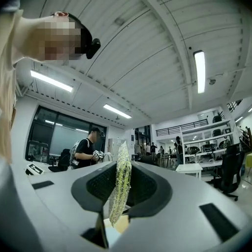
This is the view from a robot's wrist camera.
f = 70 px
In the real scene, pixel (172, 81) and pixel (72, 120) are separated by 443 cm, point to point.
Pixel (172, 81) sits 169 cm from the camera.
In this image, pixel (72, 120) is behind pixel (58, 129) by roughly 58 cm.
The picture puts pixel (193, 106) at a depth of 255 cm.
Measured from the camera, the farther of pixel (73, 100) and pixel (85, 76) is pixel (73, 100).
